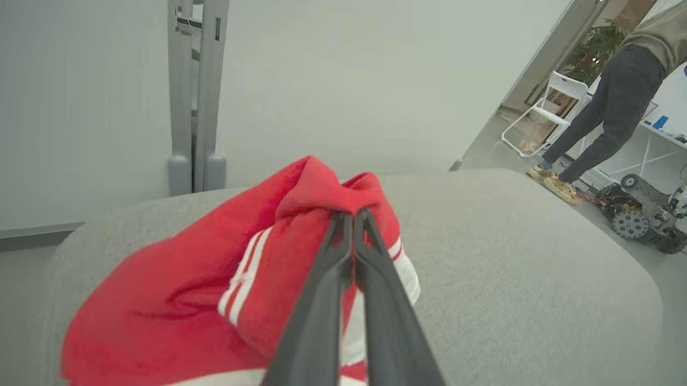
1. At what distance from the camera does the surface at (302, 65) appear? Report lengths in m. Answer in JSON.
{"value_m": 0.517}
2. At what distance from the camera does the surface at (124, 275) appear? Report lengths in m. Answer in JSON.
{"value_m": 0.150}
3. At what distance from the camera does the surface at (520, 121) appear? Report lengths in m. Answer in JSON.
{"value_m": 3.038}
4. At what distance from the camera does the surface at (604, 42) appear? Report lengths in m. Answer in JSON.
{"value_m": 2.626}
